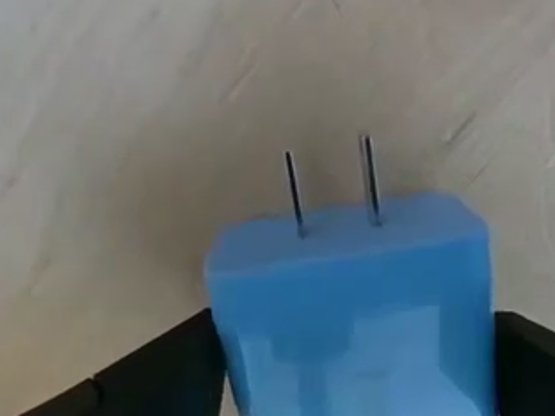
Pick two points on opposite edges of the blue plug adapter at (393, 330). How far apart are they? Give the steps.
Actual size ≈ 4.3 cm
Edge pixels: (225, 361), (492, 312)
Apparent size = √((492 - 225)² + (361 - 312)²) = 271 px
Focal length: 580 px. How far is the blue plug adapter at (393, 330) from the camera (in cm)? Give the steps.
Depth = focal length × actual size / apparent size = 580 × 4.3 / 271 = 9.2 cm
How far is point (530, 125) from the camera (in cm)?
10.7
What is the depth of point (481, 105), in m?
0.106
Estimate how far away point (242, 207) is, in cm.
10.9
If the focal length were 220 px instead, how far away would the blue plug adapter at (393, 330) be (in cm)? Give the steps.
Depth = focal length × actual size / apparent size = 220 × 4.3 / 271 = 3.5 cm
